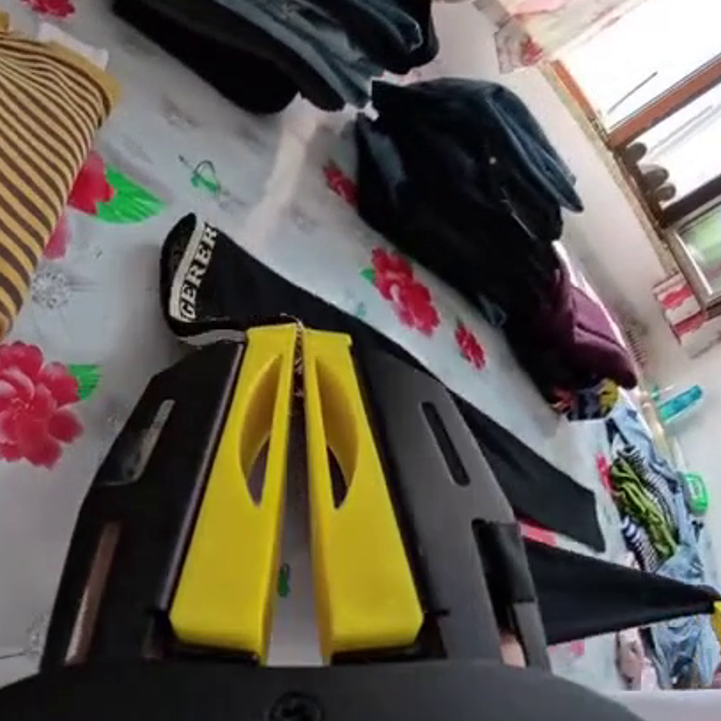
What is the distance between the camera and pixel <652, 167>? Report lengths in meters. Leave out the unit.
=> 2.506
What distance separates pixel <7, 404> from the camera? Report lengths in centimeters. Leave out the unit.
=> 29.0
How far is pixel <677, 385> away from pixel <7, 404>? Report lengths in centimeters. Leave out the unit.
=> 326.3
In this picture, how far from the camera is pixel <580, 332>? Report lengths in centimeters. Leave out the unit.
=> 105.9
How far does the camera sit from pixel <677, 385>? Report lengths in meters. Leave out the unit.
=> 2.717
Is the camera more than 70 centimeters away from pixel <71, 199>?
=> No.
